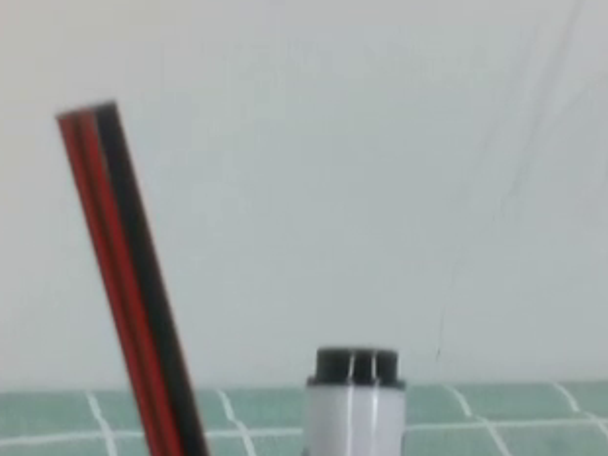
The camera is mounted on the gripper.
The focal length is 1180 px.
Measured from the camera, the spot at pixel (x=43, y=247) is 41.8 cm away.
Going straight from the spot at pixel (x=165, y=194) to the spot at pixel (x=251, y=114) covers 4.2 cm.
The real-world distance between the spot at pixel (x=456, y=451) and the spot at pixel (x=176, y=235) is approximately 13.6 cm.
The scene depth at the spot at pixel (x=251, y=114) is 41.9 cm.
The z-distance from the camera to the spot at pixel (x=165, y=194) is 42.3 cm.
The distance from the camera to the spot at pixel (x=176, y=235) is 43.2 cm.
